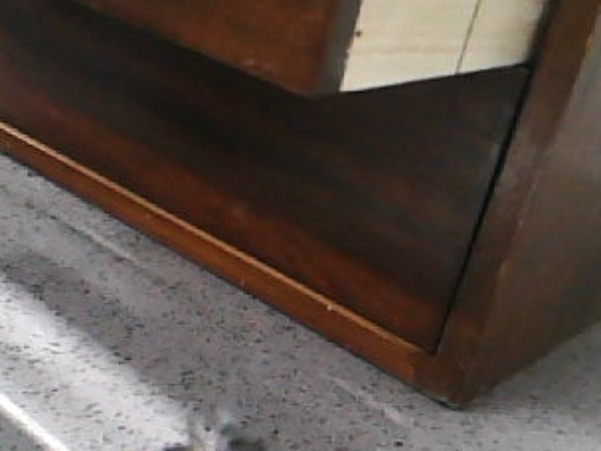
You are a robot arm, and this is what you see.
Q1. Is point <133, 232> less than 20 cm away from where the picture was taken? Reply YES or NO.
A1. NO

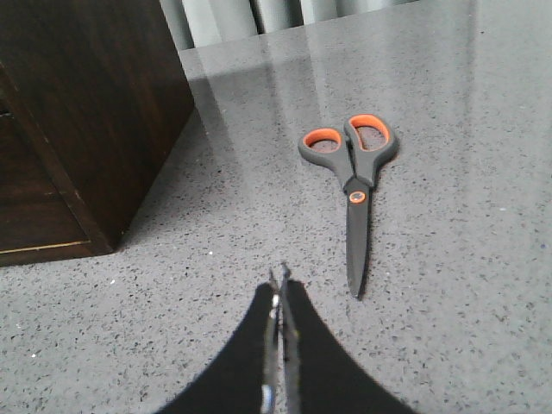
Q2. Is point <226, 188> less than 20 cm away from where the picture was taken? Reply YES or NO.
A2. NO

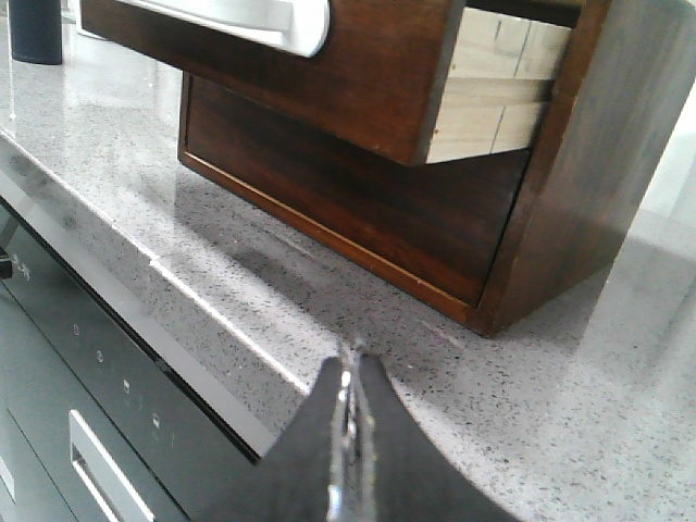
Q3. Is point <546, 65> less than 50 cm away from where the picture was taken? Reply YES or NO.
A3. YES

